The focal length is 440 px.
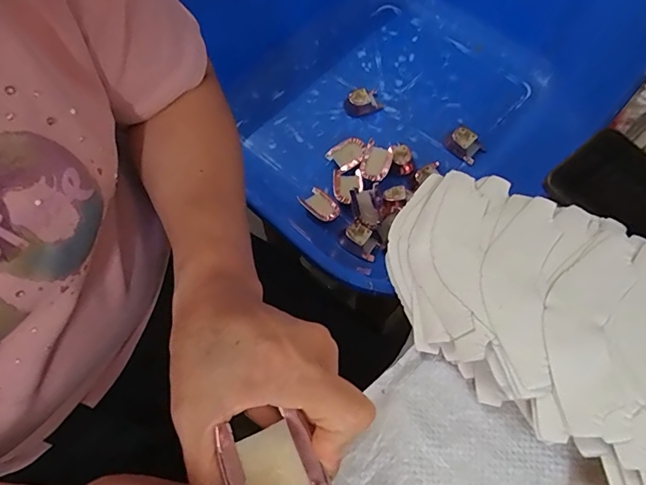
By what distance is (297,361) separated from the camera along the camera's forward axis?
0.600 feet

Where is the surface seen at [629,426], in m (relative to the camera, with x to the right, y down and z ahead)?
(0.154, 0.092, 0.222)

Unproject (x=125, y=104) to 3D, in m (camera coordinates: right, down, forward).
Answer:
(-0.120, -0.084, 0.269)

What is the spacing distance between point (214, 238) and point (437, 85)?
21.62 inches

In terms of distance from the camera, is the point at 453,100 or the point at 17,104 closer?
the point at 17,104

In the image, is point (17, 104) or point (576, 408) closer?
point (17, 104)

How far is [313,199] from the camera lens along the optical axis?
23.38 inches

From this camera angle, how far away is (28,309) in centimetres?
22.4

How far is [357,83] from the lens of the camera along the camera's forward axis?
0.699m

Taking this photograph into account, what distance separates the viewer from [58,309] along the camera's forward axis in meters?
0.239

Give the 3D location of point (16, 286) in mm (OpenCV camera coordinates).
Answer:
(-147, 21, 213)

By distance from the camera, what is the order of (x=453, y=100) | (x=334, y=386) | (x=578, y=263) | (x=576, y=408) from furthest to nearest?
(x=453, y=100)
(x=578, y=263)
(x=576, y=408)
(x=334, y=386)

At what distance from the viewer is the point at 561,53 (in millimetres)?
857

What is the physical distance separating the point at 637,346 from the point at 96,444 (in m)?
0.358

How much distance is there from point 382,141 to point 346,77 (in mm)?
139

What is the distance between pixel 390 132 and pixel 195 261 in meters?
0.476

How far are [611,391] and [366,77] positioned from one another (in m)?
0.587

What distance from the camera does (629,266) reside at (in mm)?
259

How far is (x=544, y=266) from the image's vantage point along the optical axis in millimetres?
264

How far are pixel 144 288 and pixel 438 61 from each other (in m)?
0.591

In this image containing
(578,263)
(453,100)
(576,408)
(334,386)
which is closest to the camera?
(334,386)

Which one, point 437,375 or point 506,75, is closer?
point 437,375

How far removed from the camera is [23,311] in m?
0.222
